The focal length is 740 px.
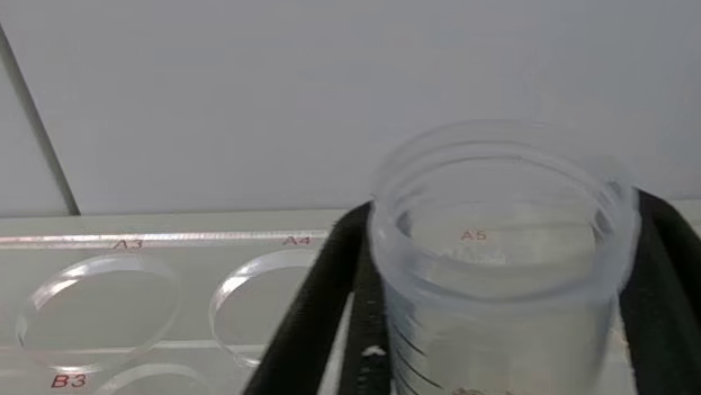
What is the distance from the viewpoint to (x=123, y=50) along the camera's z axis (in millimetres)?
247

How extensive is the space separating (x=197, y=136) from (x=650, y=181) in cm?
16.7

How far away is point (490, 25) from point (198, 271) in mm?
127

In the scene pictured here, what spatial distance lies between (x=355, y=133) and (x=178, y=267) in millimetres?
76

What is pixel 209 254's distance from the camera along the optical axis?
264 mm

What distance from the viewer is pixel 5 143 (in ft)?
0.898

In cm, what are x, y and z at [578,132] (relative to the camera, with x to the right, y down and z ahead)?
(8.2, -2.3, 25.6)

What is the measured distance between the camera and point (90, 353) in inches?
8.83

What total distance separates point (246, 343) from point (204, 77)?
0.294 ft

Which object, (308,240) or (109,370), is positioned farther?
(308,240)

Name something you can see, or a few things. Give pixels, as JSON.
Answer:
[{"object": "clear graduated test tube", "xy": [497, 326]}]

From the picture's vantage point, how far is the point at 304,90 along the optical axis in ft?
0.828

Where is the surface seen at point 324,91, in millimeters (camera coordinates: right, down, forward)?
(-8, -35, 252)

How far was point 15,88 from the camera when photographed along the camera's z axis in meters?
0.260

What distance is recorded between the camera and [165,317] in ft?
0.773

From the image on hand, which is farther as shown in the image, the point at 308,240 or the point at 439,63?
the point at 308,240

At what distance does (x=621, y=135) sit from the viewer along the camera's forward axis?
0.837 feet

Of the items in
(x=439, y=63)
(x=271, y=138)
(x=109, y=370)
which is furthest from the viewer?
(x=271, y=138)
